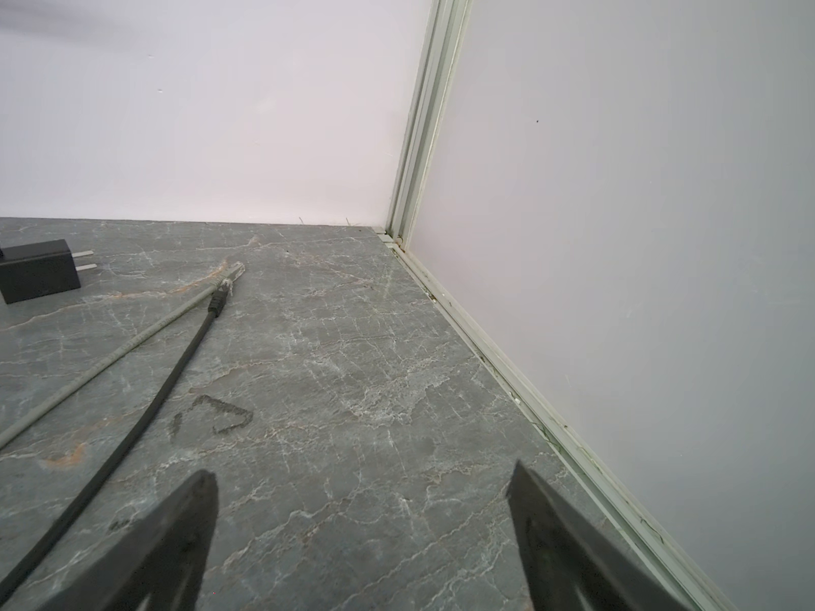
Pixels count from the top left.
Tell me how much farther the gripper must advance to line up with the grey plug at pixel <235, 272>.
I'd say 26.2 cm.
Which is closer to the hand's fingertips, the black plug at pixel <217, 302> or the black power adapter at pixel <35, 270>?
The answer is the black plug.
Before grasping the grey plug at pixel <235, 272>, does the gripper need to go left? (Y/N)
Y.
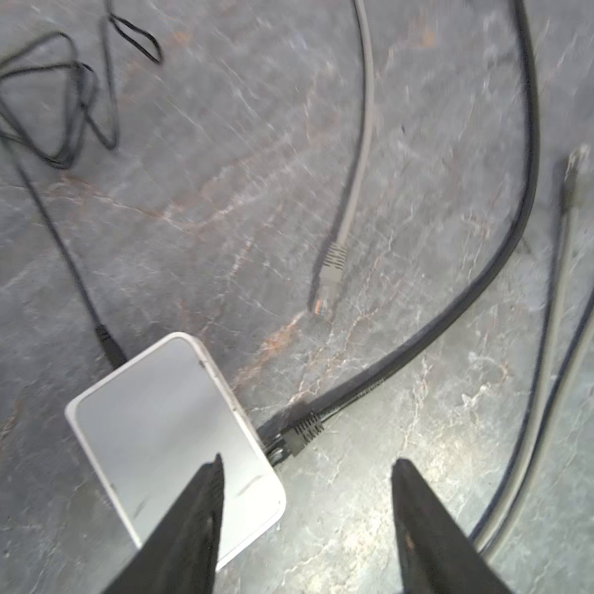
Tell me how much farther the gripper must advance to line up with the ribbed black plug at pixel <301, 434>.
I'd say 7.0 cm.
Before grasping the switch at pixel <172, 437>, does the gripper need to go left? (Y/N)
Y.
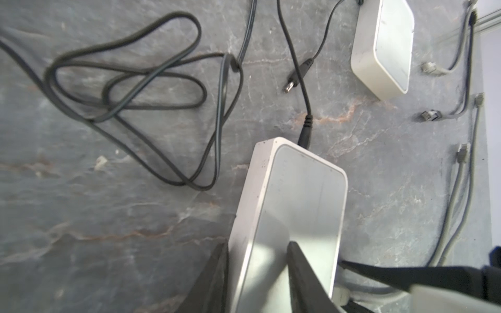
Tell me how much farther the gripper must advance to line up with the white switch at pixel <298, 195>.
I'd say 1.9 cm.
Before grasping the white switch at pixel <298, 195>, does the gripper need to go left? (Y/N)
N.
